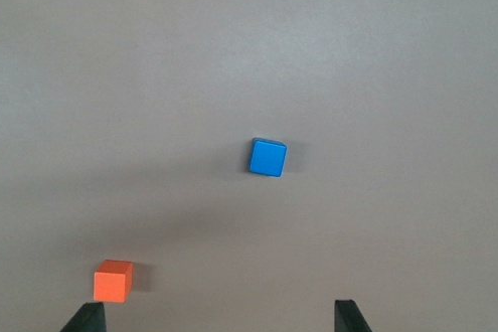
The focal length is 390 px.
To bring the orange-red cube @ x=113, y=277 to the horizontal middle of the image, push it to the right.
Moving the blue block @ x=269, y=153 over to the orange-red cube @ x=113, y=277 requires a horizontal shift in the frame to the left.
the on-screen vertical direction for getting the blue block @ x=269, y=153 to the orange-red cube @ x=113, y=277 is down
